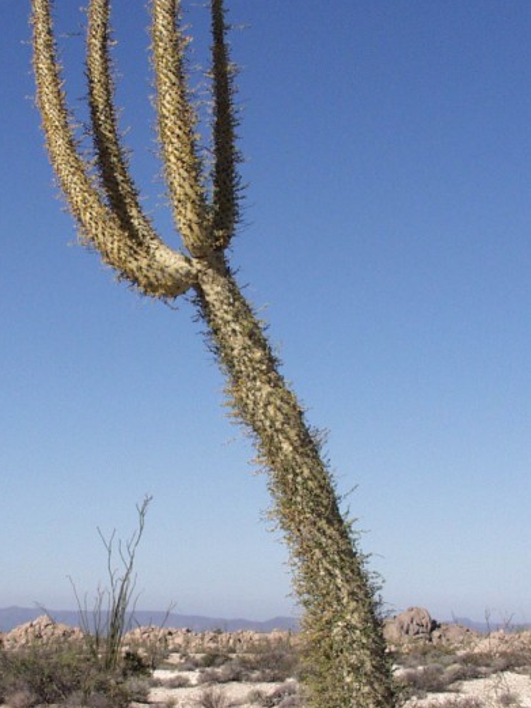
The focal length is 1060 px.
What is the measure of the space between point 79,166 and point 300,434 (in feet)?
9.87

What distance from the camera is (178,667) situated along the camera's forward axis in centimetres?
2817

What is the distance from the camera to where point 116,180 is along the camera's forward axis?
8.76 meters

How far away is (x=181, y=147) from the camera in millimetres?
8332

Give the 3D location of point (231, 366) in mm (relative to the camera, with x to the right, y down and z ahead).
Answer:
(-268, 92, 7938)

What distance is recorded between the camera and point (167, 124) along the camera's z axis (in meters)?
8.45

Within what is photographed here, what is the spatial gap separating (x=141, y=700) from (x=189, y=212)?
14789 millimetres

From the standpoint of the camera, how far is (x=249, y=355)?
7864 mm

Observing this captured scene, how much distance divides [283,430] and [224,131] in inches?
103

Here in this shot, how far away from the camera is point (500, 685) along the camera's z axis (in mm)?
19828

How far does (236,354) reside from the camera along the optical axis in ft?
25.9

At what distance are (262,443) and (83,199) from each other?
2.56m

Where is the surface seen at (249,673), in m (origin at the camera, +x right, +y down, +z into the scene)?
(-0.43, 7.86, 25.80)

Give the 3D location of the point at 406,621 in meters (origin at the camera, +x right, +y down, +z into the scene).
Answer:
(5.38, 10.36, 41.35)

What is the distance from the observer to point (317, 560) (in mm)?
7493

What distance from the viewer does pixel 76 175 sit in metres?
8.70
